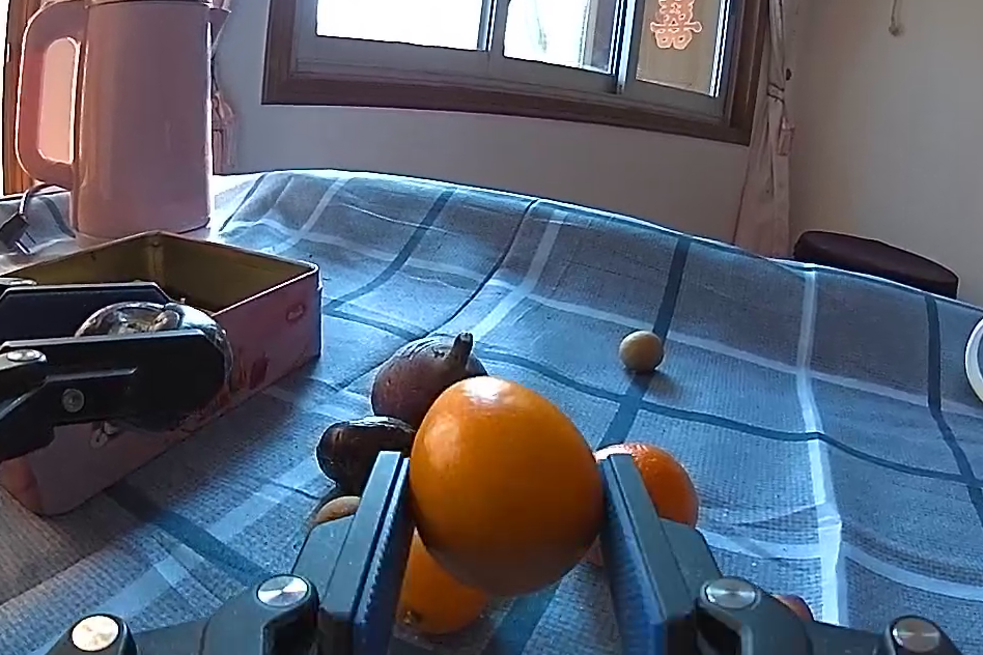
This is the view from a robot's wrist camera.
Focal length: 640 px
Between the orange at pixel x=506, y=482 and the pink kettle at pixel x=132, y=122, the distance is 51.3 centimetres.
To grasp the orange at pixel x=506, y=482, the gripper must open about 3.7 centimetres.
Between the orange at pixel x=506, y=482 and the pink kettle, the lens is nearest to the orange.
